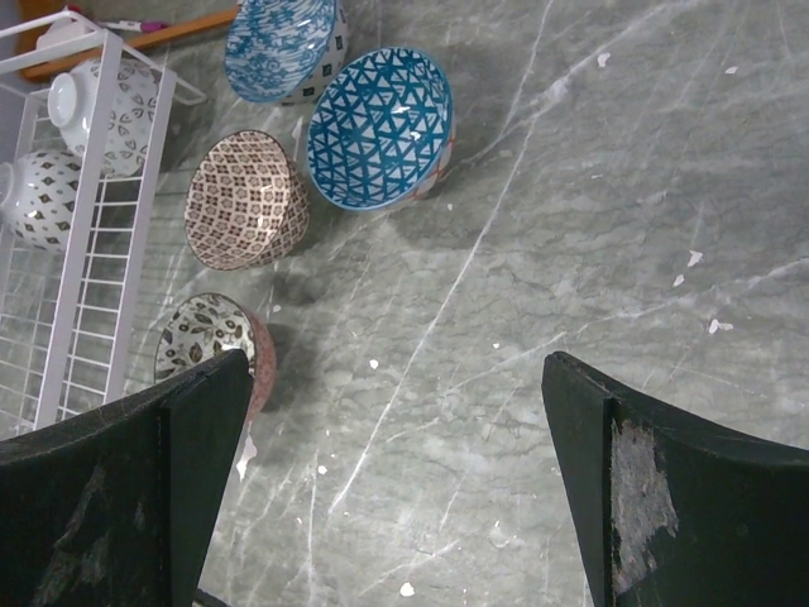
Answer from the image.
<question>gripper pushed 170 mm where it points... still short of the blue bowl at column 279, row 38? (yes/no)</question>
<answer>yes</answer>
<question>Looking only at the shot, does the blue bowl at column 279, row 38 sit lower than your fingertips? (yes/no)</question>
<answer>no</answer>
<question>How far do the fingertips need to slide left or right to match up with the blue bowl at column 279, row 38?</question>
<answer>0.119 m to the left</answer>
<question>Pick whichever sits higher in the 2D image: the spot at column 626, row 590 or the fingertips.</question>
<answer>the fingertips</answer>
